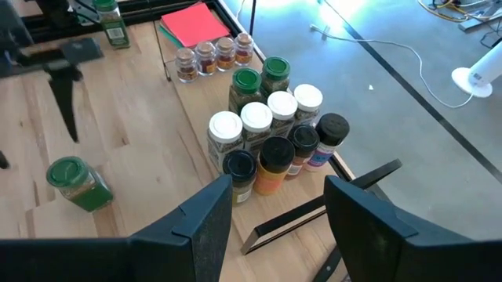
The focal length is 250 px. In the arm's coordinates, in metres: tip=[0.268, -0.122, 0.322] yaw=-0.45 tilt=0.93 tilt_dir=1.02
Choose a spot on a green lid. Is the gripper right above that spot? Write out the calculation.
Green lid: at (246, 79)
Going straight down, the gripper lands at: (234, 268)
Gap right in the picture ≈ -0.002 m
Gap up in the picture ≈ 0.244 m
Picture right, in the arm's axes = (cos(yaw), sin(yaw)) = (cos(-0.45), sin(-0.45)) = (0.900, -0.435)
Picture up, in the arm's axes = (-sin(yaw), cos(yaw)) = (0.435, 0.900)
Move = gap right × picture right + gap up × picture up = -0.002 × (0.900, -0.435) + 0.244 × (0.435, 0.900) = (0.104, 0.220) m
Goal = tip + move = (0.268, -0.122) + (0.104, 0.220) = (0.372, 0.098) m
Length of the move = √(0.104² + 0.220²) = 0.243 m
Lined up (within 0.02 m)? 0.243 ≥ 0.02, so no
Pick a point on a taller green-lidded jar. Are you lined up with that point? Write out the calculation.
Taller green-lidded jar: at (72, 176)
Going straight down, the gripper lands at: (234, 268)
Gap right in the picture ≈ -0.220 m
Gap up in the picture ≈ 0.092 m
Picture right, in the arm's axes = (cos(yaw), sin(yaw)) = (cos(-0.45), sin(-0.45)) = (0.900, -0.435)
Picture up, in the arm's axes = (-sin(yaw), cos(yaw)) = (0.435, 0.900)
Move = gap right × picture right + gap up × picture up = -0.220 × (0.900, -0.435) + 0.092 × (0.435, 0.900) = (-0.158, 0.178) m
Goal = tip + move = (0.268, -0.122) + (-0.158, 0.178) = (0.110, 0.056) m
Length of the move = √((-0.158)² + 0.178²) = 0.238 m
Lined up (within 0.02 m)? 0.238 ≥ 0.02, so no
